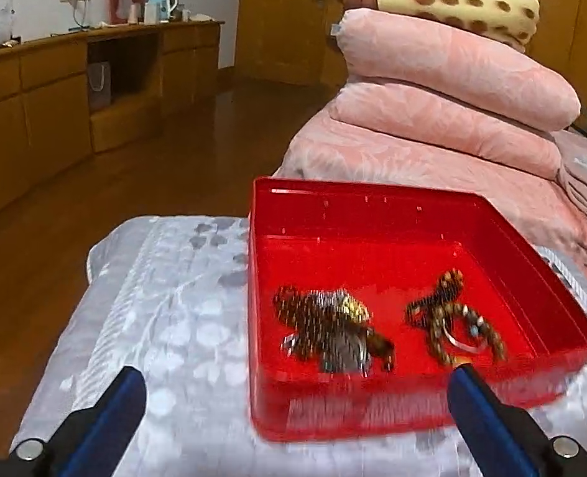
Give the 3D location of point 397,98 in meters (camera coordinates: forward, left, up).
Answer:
(0.853, -0.248, 0.338)

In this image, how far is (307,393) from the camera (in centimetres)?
17.3

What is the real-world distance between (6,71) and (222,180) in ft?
3.349

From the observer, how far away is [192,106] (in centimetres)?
240.2

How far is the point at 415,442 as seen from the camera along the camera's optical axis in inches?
8.16

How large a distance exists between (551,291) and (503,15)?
823 mm

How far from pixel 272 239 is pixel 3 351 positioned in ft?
2.813

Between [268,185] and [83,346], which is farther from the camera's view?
[268,185]

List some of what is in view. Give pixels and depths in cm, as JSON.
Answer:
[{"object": "shallow red plastic square tray", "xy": [359, 411], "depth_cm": 18.6}]

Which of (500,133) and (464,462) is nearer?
(464,462)

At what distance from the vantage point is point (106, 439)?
0.258ft

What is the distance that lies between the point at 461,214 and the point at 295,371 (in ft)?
0.850

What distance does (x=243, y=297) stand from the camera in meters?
0.307

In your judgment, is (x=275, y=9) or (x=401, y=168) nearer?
(x=401, y=168)

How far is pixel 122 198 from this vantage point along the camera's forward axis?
4.580ft

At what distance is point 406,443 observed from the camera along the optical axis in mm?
206

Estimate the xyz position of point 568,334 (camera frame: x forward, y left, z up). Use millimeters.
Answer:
(239, -218, -73)

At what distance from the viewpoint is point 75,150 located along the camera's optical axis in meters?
1.483
